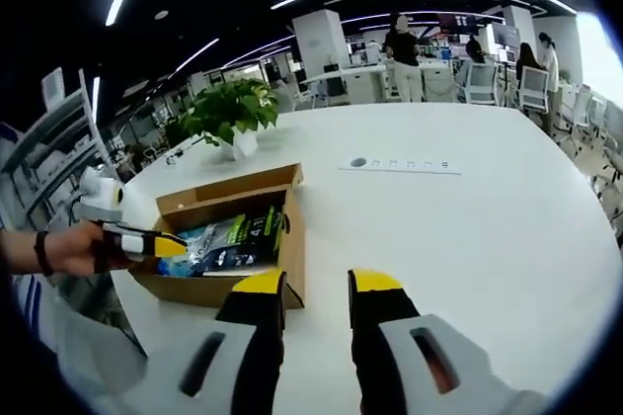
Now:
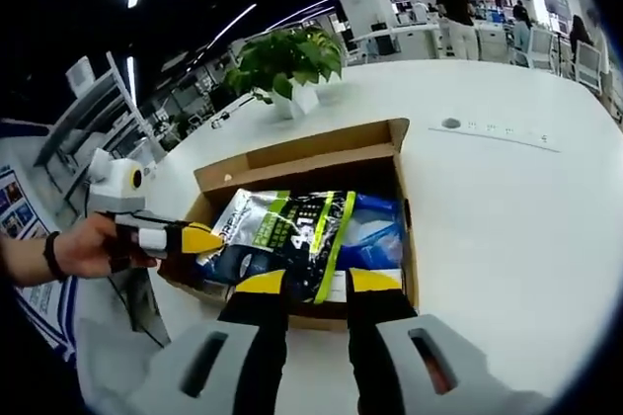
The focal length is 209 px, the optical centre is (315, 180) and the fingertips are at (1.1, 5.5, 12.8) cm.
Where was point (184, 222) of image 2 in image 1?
[156, 232]
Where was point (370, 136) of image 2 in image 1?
[286, 177]
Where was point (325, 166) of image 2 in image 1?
[244, 197]
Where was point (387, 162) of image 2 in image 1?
[283, 194]
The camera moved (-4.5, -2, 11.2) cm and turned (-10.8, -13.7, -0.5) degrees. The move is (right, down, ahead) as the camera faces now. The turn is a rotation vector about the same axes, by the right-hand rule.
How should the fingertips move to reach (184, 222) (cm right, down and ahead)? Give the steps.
Same point in image 1: (156, 232)
Lens distortion: too large to triangulate
Estimated depth ≈ 21.2 cm
Right of the camera ≈ -15.9 cm
Down from the camera ≈ 5.2 cm
From the fingertips = (right, down, depth) - fingertips = (-15.9, 5.2, 21.2) - (1.1, 5.5, 12.8) = (-17.0, -0.3, 8.4) cm
Is that point where the fingertips would close? no
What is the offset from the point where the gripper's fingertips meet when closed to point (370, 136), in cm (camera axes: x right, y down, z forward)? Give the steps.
Same point in image 1: (286, 177)
Lens distortion: too large to triangulate
Estimated depth ≈ 34.0 cm
Right of the camera ≈ 9.3 cm
Down from the camera ≈ -7.4 cm
From the fingertips = (right, down, depth) - fingertips = (9.3, -7.4, 34.0) - (1.1, 5.5, 12.8) = (8.2, -12.9, 21.2) cm
Is that point where the fingertips would close? no
